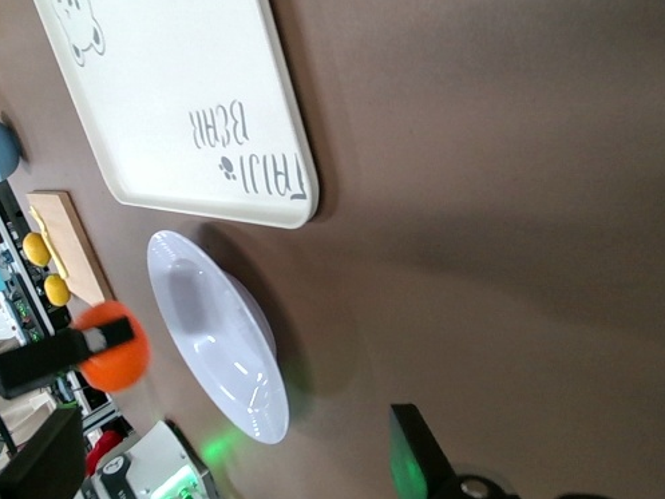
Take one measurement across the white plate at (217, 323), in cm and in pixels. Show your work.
Physical size ≈ 20.7 cm
Edge pixels: (159, 231), (284, 434)
Apparent size = √((284 − 159)² + (434 − 231)²) = 238 px
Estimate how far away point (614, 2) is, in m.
0.159
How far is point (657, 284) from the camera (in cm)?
18.3
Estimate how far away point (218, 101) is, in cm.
36.1
